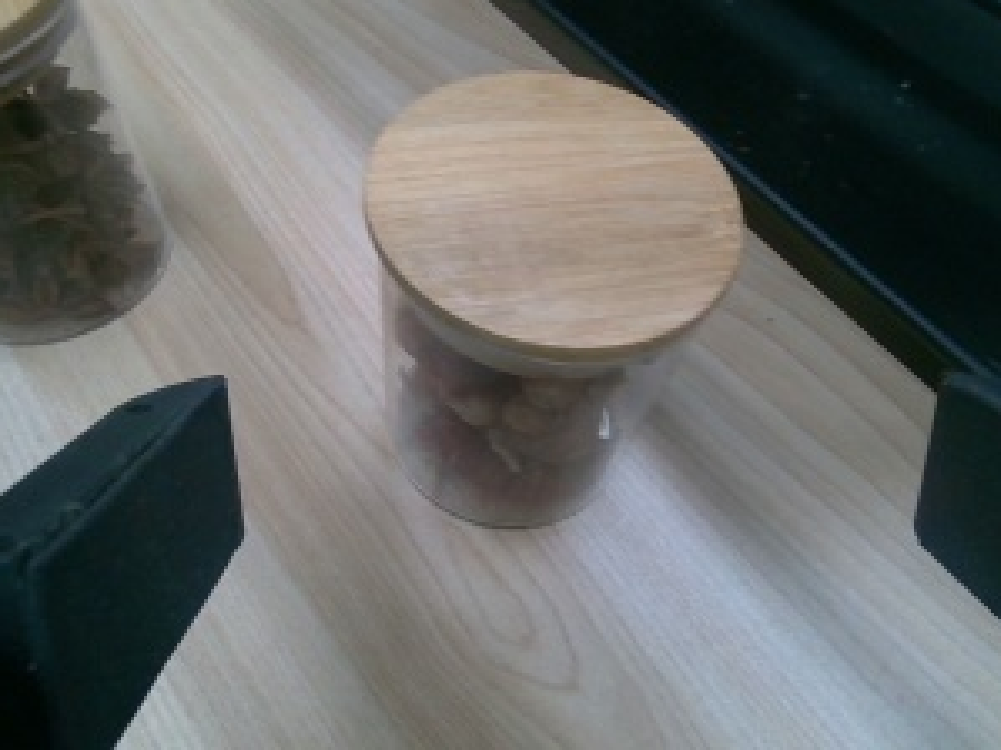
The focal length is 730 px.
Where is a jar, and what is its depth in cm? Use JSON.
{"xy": [554, 222], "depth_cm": 12.5}
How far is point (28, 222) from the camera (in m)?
0.166
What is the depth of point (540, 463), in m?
0.156
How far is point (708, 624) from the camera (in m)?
0.175
